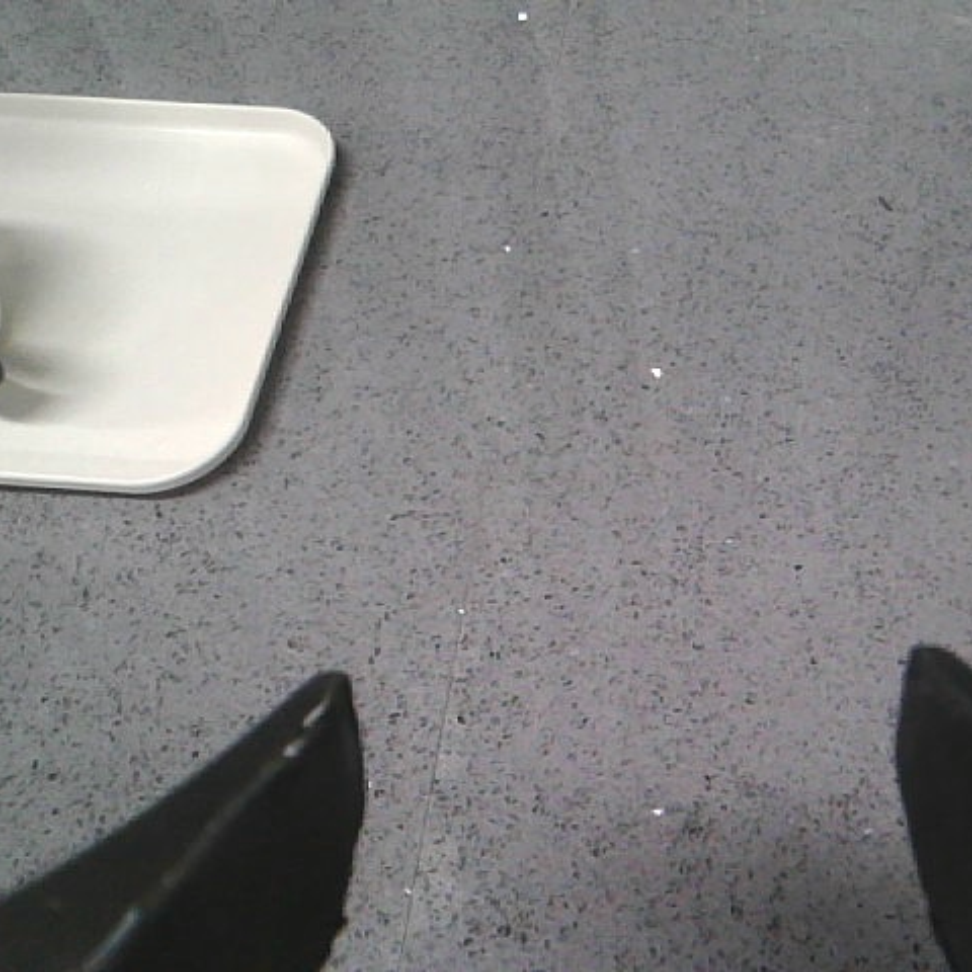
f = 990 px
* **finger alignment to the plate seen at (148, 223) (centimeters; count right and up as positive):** -22.2, 1.2
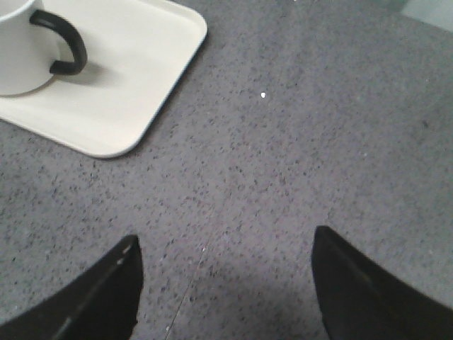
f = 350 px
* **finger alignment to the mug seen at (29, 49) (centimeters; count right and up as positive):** -17.0, 5.6
